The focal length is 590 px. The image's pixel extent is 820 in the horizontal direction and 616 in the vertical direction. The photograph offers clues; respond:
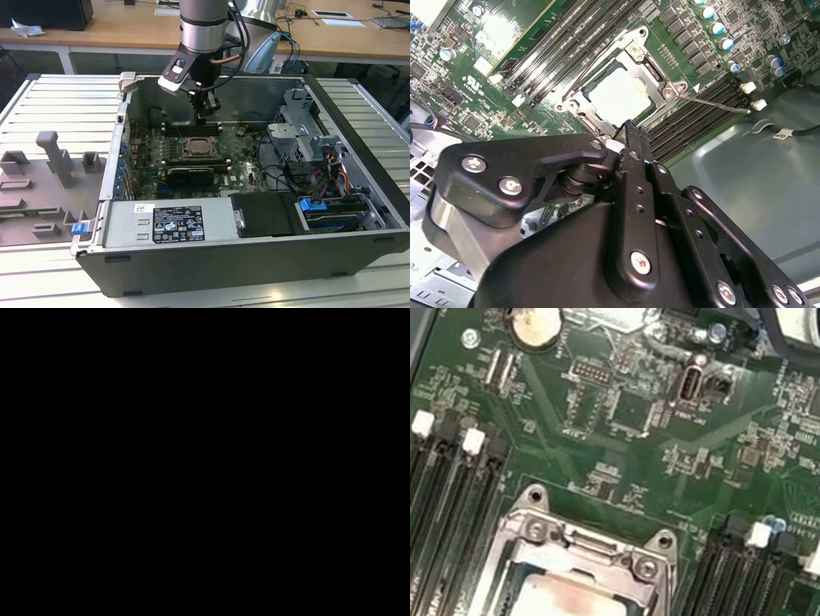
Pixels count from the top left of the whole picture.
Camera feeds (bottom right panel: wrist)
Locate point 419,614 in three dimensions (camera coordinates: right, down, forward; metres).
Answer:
(-0.078, 0.061, 0.227)

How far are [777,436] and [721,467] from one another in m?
0.026

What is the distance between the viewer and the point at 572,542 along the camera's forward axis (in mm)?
232

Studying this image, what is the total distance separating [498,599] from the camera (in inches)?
9.06

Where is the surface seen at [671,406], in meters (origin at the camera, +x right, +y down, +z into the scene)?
(0.022, -0.023, 0.246)

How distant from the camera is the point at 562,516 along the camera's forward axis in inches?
9.37

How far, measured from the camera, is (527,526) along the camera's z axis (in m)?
0.231

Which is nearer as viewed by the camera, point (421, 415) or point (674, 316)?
point (421, 415)

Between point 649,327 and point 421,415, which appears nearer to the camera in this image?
point 421,415

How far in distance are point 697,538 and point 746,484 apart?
29 mm

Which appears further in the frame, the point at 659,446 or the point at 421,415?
the point at 659,446

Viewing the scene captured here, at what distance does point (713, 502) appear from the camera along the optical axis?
247mm

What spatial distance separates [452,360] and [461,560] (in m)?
0.081

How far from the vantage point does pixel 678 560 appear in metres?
0.244

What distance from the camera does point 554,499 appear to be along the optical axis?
0.781 ft

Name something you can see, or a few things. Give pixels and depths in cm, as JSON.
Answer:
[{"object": "cpu cover", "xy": [586, 544], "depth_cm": 23.3}]

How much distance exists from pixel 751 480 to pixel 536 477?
0.287 feet

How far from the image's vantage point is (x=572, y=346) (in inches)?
9.50
